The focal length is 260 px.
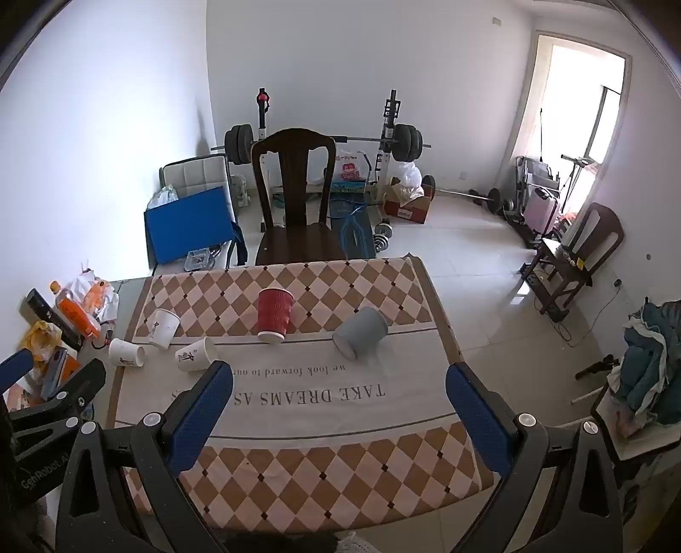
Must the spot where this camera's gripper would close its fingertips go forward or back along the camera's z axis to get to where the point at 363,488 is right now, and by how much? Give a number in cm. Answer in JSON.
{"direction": "forward", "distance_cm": 26.6}

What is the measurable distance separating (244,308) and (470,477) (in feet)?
2.247

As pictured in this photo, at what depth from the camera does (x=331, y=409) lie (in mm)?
506

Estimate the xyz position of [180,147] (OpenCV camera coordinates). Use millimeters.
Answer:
(-1036, -924, 1300)

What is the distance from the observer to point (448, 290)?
171.8 cm

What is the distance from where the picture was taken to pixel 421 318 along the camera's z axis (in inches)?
26.30

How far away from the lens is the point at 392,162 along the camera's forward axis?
6.702ft

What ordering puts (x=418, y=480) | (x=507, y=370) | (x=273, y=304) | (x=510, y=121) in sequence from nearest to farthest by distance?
1. (x=418, y=480)
2. (x=273, y=304)
3. (x=507, y=370)
4. (x=510, y=121)

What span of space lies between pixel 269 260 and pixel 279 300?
696 mm

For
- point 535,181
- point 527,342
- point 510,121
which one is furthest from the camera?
point 535,181

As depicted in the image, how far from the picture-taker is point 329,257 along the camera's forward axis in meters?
1.293

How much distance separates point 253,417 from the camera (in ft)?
1.574

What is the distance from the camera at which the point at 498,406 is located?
0.240 ft

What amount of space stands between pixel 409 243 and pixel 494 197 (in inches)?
56.37

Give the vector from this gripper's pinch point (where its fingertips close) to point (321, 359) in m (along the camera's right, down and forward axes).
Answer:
(-0.040, 0.123, 0.453)

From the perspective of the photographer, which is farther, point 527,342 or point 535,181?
point 535,181

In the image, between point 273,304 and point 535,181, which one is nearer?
point 273,304

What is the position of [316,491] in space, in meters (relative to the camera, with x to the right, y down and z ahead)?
(-0.042, 0.386, 0.388)

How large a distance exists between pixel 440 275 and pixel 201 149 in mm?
2094

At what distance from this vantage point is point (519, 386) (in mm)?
1239

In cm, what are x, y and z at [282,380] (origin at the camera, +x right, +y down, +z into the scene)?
(-12.3, 20.0, 54.2)

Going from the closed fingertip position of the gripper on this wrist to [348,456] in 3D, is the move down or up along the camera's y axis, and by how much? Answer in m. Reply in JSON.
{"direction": "down", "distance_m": 0.293}

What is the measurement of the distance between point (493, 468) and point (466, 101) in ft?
9.160

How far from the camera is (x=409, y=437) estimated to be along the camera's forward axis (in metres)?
0.467

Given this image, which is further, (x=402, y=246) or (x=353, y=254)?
(x=402, y=246)

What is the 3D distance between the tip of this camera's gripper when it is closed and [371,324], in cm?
43.6

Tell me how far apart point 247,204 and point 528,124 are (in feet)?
10.244
